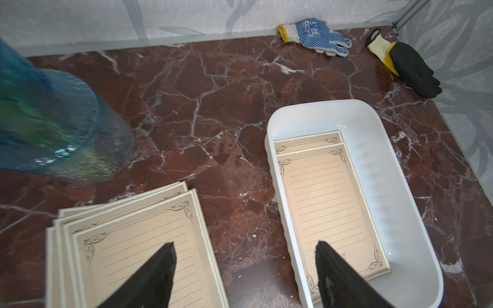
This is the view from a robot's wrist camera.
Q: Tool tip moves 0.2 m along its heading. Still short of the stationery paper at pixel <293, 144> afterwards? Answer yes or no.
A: yes
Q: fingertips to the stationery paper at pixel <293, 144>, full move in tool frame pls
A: right 10.4 cm, down 6.6 cm and forward 27.9 cm
